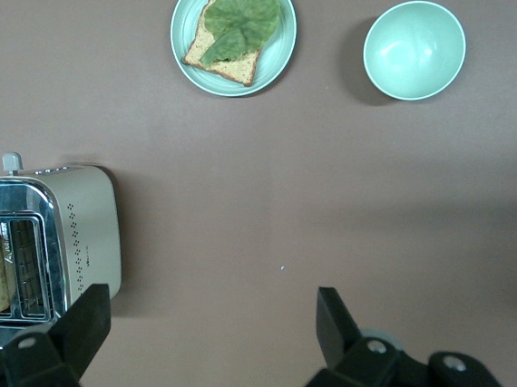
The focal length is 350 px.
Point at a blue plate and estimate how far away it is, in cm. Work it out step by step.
Location: (278, 49)
Opposite edges: (170, 30), (296, 30)
Size in pixels = 296 - 170 = 126 px
Physical size: about 19.9 cm
Distance from the camera = focal length * physical size / size in pixels = 350 * 19.9 / 126 = 55.3 cm
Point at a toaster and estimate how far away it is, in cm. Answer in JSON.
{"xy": [54, 217], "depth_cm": 46.1}
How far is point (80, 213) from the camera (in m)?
0.51
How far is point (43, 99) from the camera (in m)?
0.63
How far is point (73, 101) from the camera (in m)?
0.62
